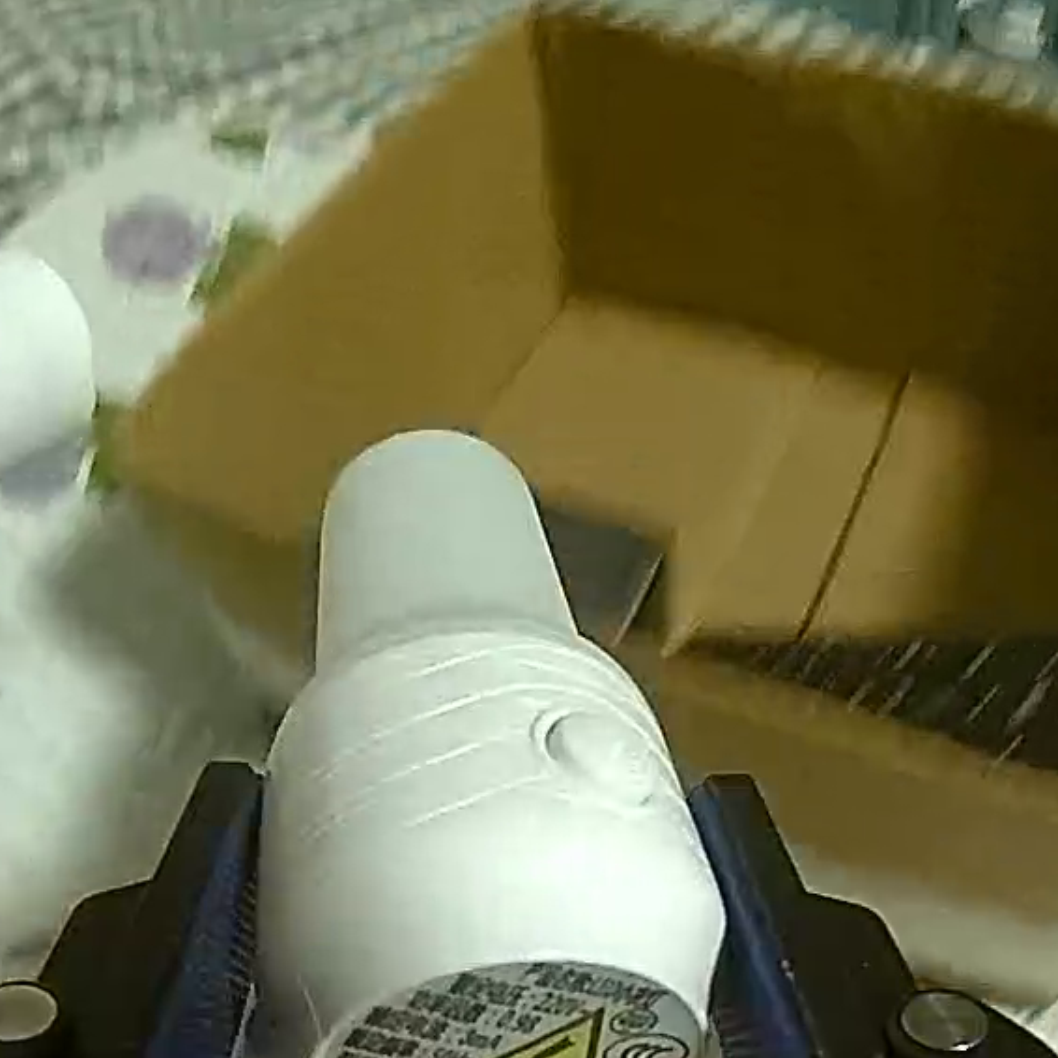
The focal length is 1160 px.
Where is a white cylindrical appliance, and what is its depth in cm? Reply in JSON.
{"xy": [485, 873], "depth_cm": 8.8}
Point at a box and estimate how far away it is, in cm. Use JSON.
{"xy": [901, 350], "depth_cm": 33.3}
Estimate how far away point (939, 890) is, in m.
0.184
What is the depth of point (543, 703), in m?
0.102
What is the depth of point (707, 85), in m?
0.297
